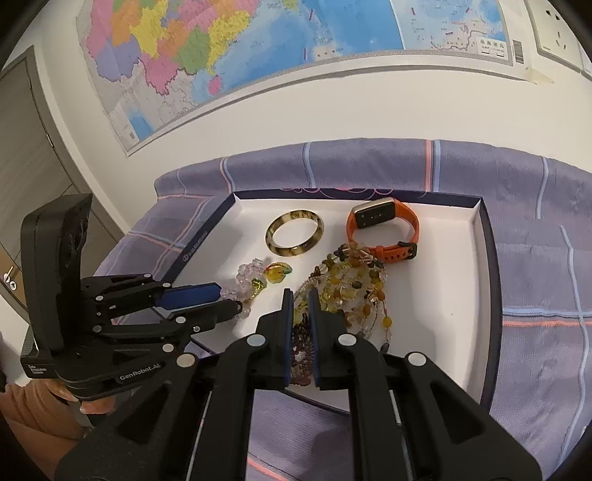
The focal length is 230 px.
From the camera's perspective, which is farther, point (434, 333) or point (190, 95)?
point (190, 95)

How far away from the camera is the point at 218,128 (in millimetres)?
357

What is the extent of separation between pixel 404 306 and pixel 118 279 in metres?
0.241

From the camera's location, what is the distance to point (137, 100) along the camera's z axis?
1.199ft

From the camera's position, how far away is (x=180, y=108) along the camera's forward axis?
349mm

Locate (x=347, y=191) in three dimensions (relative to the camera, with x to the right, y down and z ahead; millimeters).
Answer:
(50, -48, 225)

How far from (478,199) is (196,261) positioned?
12.10 inches

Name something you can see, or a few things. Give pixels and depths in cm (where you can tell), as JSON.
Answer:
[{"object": "purple braided bracelet", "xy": [301, 355]}, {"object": "white box lid tray", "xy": [443, 296], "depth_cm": 14.4}, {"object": "tortoiseshell bangle", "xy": [294, 236]}, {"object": "purple plaid cloth", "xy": [536, 258]}, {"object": "orange smartwatch", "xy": [384, 227], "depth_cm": 20.9}, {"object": "map", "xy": [259, 44], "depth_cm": 21.6}]

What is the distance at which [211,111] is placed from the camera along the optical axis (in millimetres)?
332

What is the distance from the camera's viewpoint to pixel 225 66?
256 mm

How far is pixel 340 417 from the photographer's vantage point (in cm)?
11.2

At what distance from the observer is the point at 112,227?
1.108m

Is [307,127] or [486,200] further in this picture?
[307,127]

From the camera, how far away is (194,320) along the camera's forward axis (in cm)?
13.9

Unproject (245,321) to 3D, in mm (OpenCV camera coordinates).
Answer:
(-47, 73, 188)

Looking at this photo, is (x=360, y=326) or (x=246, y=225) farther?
(x=246, y=225)

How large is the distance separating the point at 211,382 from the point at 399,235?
190 millimetres

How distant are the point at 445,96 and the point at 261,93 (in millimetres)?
246
